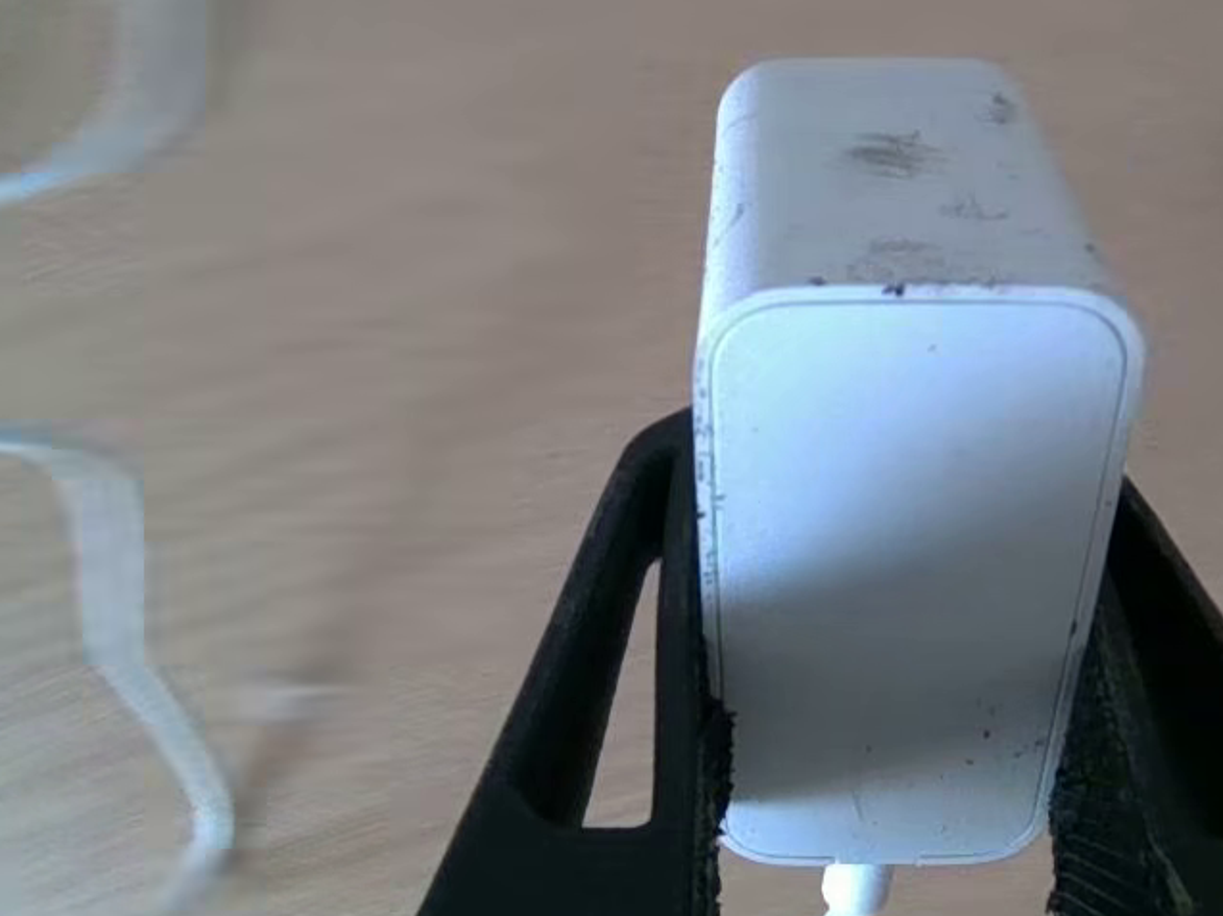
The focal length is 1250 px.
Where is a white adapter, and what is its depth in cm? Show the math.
Position in the image: (916, 377)
Edges: (695, 461), (1122, 461)
Size in pixels = 1122 - 695 = 427 px
Actual size: about 3.0 cm
Distance = focal length * actual size / size in pixels = 1250 * 3.0 / 427 = 8.8 cm
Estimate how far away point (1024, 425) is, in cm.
8.4
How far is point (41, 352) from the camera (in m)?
0.229
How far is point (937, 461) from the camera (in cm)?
8.6
